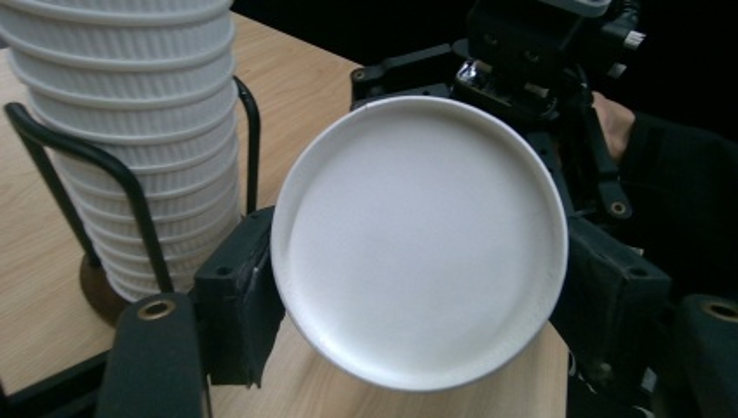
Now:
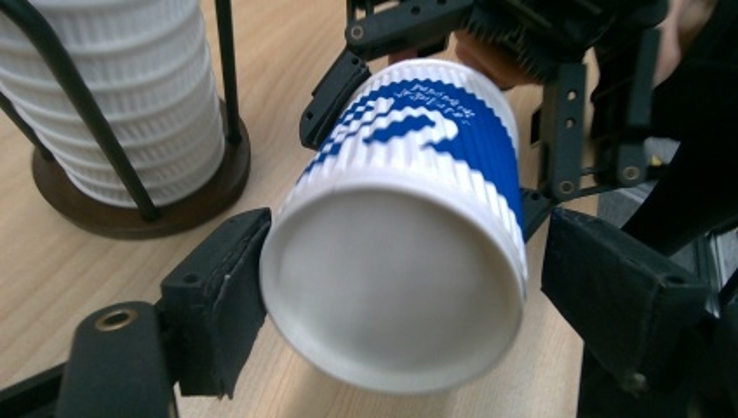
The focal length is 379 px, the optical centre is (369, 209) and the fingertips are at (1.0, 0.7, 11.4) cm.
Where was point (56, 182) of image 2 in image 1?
[98, 285]
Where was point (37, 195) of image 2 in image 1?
[79, 296]
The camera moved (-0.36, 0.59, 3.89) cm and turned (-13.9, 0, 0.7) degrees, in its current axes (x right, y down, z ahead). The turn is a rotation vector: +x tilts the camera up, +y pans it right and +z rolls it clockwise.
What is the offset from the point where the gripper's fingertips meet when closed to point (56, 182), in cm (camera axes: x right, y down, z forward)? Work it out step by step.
Same point in image 1: (98, 285)
Lens distortion: small
Without the rotation = (98, 285) rotated by (13.9, 0, -0.7) degrees = (104, 195)
Disparity in x = 104 - 56 = 48 px
Pixels from centre = 104 - 369 = -265 px
Depth = (focal length · move right - pixels from centre · move ahead) / disparity = (379 · (-0.36) - (-265) · 3.89) / 48 = (-136.44 - (-1030.85)) / 48 = 894.41 / 48 = 18.6 cm
Right of the camera ≈ -15.6 cm
Down from the camera ≈ -1.4 cm
Offset = (right, down, depth) - fingertips = (-15.6, -1.4, 18.6) - (1.0, 0.7, 11.4) = (-16.6, -2.1, 7.2) cm
Between the fingers? no
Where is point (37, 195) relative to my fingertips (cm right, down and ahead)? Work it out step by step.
Same point in image 1: (79, 296)
Lens distortion: small
Without the rotation = (79, 296) rotated by (13.9, 0, -0.7) degrees = (87, 206)
Disparity in x = 87 - 37 = 50 px
Pixels from centre = 87 - 369 = -282 px
Depth = (focal length · move right - pixels from centre · move ahead) / disparity = (379 · (-0.36) - (-282) · 3.89) / 50 = (-136.44 - (-1096.98)) / 50 = 960.54 / 50 = 19.2 cm
Right of the camera ≈ -17.0 cm
Down from the camera ≈ -0.7 cm
Offset = (right, down, depth) - fingertips = (-17.0, -0.7, 19.2) - (1.0, 0.7, 11.4) = (-18.0, -1.4, 7.8) cm
Between the fingers? no
